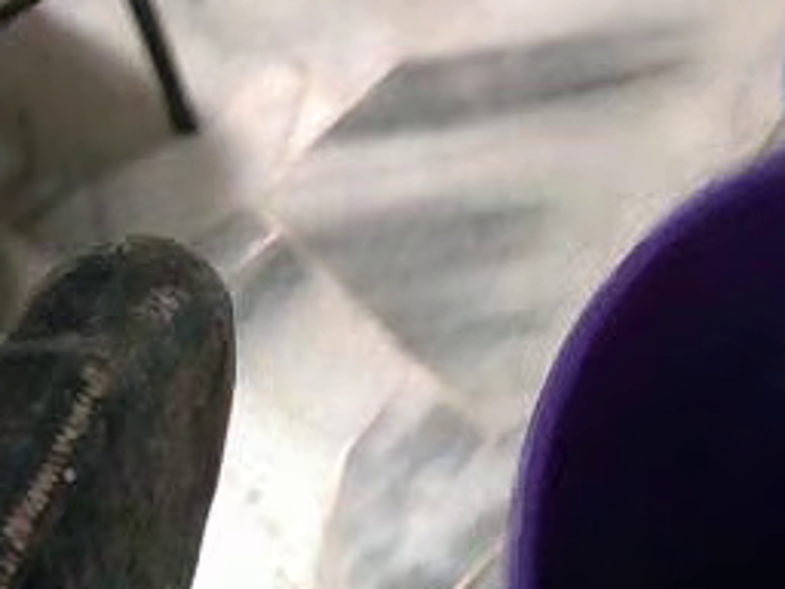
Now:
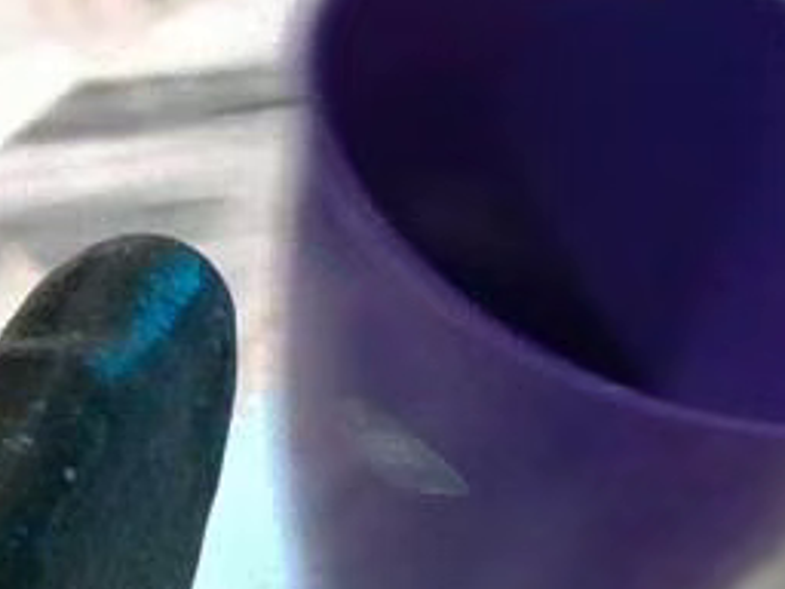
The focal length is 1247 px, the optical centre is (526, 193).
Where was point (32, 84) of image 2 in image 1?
[349, 67]
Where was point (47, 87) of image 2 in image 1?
[364, 70]
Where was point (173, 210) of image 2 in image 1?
[499, 220]
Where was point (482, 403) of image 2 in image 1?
out of view
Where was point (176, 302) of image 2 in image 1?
on the gripper
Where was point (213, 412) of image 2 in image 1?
on the gripper
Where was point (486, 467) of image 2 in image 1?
out of view
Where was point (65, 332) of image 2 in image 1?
on the gripper
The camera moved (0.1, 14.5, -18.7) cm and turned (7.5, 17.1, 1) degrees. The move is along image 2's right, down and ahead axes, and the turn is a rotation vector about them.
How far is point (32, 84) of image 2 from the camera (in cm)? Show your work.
In image 1: (349, 67)
Lens distortion: small
Corrected for the turn = (349, 67) rotated by (-7.5, -17.1, -1) degrees = (-60, 235)
Disparity in y = 235 - 84 = 151 px
Pixels from centre = 235 - 193 = 42 px
Depth = (focal length * move down - pixels from centre * move ahead) / disparity = (1247 * 14.5 - 42 * (-18.7)) / 151 = (18081.5 - (-785.4)) / 151 = 18866.9 / 151 = 124.9 cm
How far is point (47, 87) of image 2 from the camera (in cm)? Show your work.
In image 1: (364, 70)
Lens distortion: small
Corrected for the turn = (364, 70) rotated by (-7.5, -17.1, -1) degrees = (-42, 238)
Disparity in y = 238 - 87 = 151 px
Pixels from centre = 238 - 193 = 45 px
Depth = (focal length * move down - pixels from centre * move ahead) / disparity = (1247 * 14.5 - 45 * (-18.7)) / 151 = (18081.5 - (-841.5)) / 151 = 18923 / 151 = 125.3 cm
